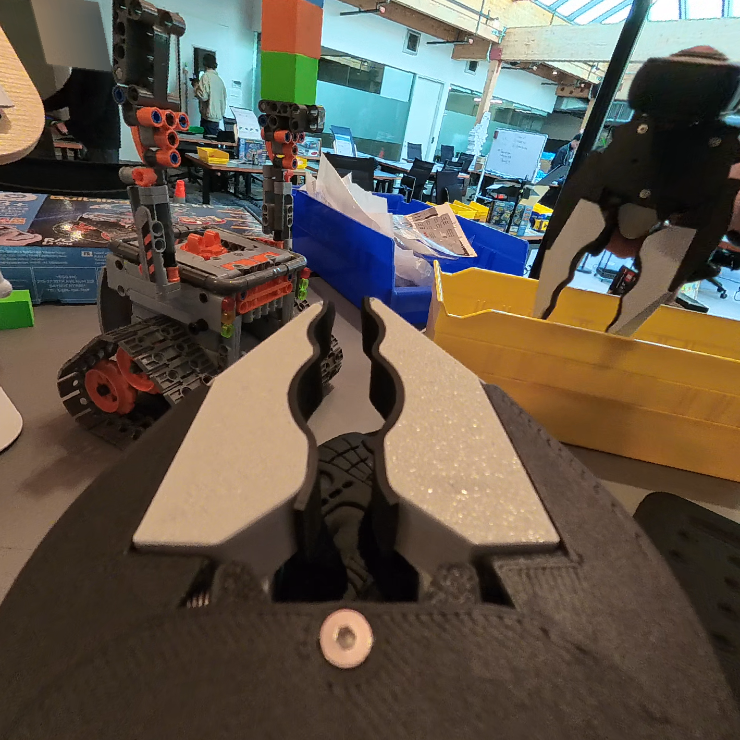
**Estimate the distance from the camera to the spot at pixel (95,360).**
Close to 24.9 cm.

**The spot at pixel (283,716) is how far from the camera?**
Close to 4.5 cm.

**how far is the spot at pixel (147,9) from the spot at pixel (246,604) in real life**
I'd say 21.1 cm.

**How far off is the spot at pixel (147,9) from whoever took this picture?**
15.3 cm, roughly.

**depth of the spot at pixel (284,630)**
About 5.1 cm from the camera.

